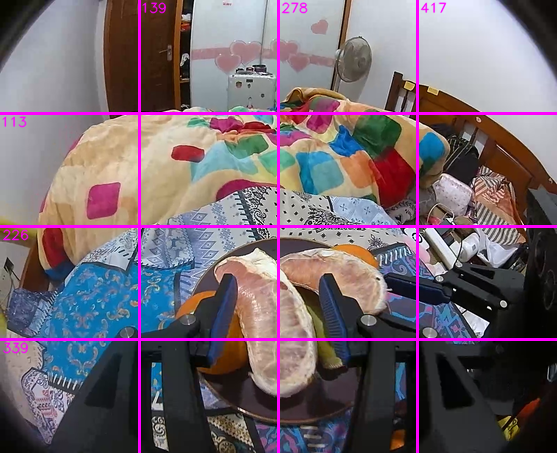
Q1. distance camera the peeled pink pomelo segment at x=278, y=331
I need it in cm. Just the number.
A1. 12.9

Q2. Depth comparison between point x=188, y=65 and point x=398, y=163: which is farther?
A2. point x=188, y=65

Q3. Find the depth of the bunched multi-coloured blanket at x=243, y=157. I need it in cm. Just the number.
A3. 50.9

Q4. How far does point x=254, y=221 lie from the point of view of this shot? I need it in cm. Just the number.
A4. 33.4

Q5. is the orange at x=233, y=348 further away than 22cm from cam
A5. no

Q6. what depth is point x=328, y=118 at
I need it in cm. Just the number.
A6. 70.3

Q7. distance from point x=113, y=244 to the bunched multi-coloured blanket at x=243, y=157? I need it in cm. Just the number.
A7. 35.9

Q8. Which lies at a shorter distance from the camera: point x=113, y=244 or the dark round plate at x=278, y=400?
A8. dark round plate at x=278, y=400

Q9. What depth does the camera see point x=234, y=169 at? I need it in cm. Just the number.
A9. 39.4

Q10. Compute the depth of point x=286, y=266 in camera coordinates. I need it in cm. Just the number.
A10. 17.6

